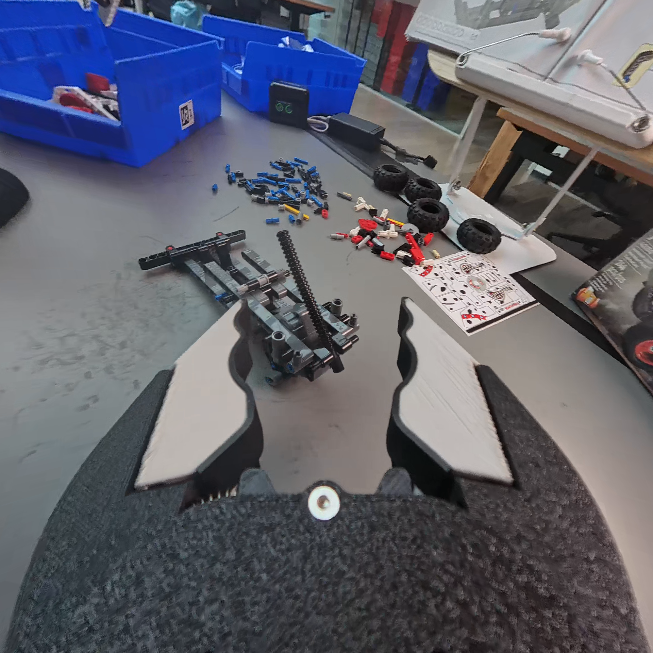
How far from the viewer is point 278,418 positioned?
0.186m

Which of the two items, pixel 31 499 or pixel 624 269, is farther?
pixel 624 269

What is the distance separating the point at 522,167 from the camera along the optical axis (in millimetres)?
3036

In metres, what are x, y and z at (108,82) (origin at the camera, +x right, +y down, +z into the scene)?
(-0.348, -0.390, 0.438)

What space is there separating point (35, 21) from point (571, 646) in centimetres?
70.1

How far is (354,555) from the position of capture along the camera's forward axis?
4.5cm

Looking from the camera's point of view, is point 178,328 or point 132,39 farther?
point 132,39

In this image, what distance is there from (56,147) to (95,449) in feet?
1.509

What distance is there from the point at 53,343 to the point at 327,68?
0.692 m

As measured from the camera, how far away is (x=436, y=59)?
0.349m

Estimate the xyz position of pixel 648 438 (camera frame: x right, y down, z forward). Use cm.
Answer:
(27.4, 9.6, 23.4)

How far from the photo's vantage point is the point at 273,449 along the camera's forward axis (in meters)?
0.173

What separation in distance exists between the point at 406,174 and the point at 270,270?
0.338 meters

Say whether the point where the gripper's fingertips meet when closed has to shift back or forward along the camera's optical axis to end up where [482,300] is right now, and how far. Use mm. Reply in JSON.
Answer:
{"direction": "forward", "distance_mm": 158}

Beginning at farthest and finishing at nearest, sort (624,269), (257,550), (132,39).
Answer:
1. (132,39)
2. (624,269)
3. (257,550)

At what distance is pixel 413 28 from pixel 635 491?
1.774 ft

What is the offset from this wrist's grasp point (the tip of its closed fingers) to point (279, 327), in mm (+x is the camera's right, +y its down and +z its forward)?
(-29, 15, 18)

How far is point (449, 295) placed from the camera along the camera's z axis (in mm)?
306

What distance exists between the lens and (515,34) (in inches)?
11.52

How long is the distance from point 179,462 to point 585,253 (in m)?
2.739

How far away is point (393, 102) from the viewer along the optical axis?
13.233ft

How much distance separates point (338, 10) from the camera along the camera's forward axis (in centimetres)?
424.8

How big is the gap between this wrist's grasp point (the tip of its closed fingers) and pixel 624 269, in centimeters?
35.2

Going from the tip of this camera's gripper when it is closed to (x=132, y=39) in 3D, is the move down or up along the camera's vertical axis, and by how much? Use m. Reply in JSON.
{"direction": "up", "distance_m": 0.462}

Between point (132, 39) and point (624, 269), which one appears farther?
point (132, 39)

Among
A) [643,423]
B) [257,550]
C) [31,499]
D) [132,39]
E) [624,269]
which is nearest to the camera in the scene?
[257,550]

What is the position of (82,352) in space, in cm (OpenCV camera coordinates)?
(-16.7, 1.8, 18.8)
